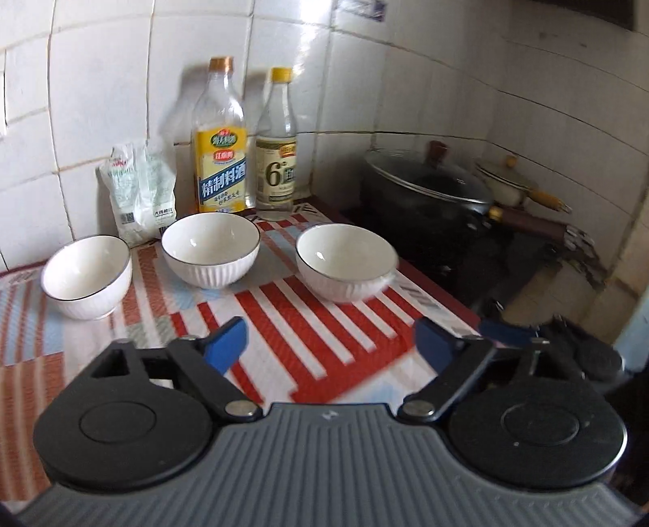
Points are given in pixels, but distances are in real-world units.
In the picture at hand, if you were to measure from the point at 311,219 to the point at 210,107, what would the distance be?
255 millimetres

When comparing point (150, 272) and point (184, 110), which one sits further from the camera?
point (184, 110)

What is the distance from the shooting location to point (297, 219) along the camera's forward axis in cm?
51.6

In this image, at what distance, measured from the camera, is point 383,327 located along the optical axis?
33.5cm

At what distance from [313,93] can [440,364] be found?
0.51 m

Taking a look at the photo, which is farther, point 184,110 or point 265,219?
point 265,219

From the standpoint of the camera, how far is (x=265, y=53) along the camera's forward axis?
39.8 centimetres

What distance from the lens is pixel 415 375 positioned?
0.919 feet

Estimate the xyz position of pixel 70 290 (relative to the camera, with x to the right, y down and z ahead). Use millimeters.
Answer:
(-310, 49, 264)

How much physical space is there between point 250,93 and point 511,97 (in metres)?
0.91

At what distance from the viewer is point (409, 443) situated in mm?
49

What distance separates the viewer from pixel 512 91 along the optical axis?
807 mm

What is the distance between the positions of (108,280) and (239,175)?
235 mm

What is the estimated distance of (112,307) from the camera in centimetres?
26.3

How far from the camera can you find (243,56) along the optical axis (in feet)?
1.25

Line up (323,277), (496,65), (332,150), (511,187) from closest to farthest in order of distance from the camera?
(323,277) < (332,150) < (511,187) < (496,65)

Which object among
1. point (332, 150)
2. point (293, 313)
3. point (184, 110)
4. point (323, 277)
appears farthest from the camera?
point (332, 150)

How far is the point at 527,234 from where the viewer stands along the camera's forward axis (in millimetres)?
357

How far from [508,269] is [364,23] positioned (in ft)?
1.99

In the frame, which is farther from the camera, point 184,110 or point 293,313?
point 184,110

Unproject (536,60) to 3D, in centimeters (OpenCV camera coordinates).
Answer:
(71.4, -64.7, 68.8)

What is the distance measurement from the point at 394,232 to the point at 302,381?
31.1cm

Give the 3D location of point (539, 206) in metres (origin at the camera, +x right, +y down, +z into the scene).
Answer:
(0.671, -0.137, 0.780)
